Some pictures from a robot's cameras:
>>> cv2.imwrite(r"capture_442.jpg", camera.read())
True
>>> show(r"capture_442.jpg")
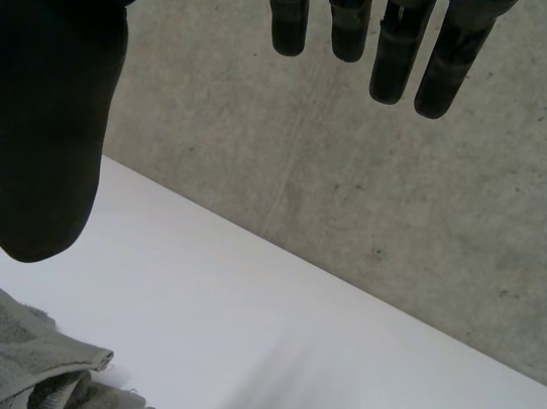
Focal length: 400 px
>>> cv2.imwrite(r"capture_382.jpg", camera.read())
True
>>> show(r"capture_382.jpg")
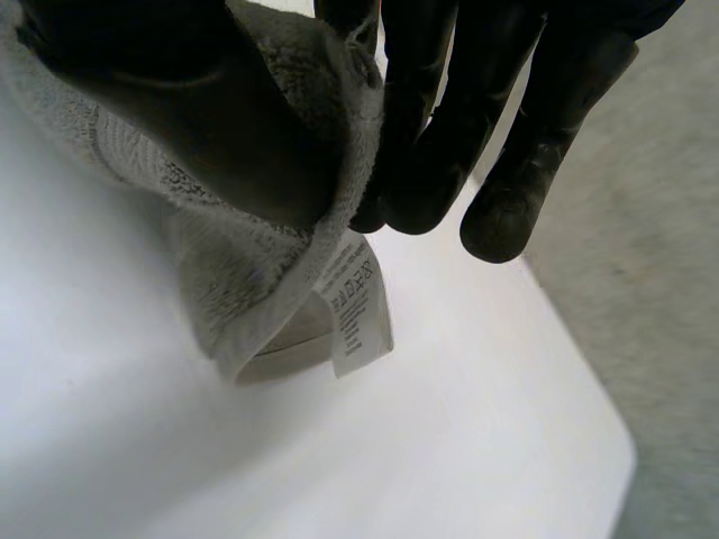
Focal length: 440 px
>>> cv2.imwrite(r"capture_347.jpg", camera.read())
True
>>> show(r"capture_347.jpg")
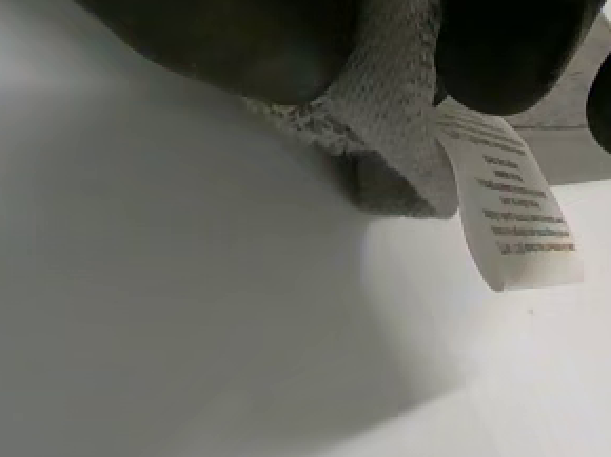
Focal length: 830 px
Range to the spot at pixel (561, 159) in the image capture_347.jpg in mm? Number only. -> 305
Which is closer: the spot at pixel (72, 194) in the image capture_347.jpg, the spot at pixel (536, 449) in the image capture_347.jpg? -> spot at pixel (72, 194) in the image capture_347.jpg
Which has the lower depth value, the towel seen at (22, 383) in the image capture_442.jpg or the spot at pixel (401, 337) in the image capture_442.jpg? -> towel seen at (22, 383) in the image capture_442.jpg
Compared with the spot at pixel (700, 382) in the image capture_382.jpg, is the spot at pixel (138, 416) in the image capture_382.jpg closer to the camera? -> Yes.
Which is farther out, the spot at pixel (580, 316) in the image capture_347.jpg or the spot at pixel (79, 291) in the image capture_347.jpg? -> spot at pixel (580, 316) in the image capture_347.jpg
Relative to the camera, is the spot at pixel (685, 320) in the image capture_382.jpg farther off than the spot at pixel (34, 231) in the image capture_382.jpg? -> Yes.
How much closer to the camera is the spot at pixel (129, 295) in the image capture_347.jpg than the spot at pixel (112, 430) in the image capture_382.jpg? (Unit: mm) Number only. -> 94
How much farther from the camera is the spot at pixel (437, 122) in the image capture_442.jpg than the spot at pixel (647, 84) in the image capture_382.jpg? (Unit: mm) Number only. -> 89
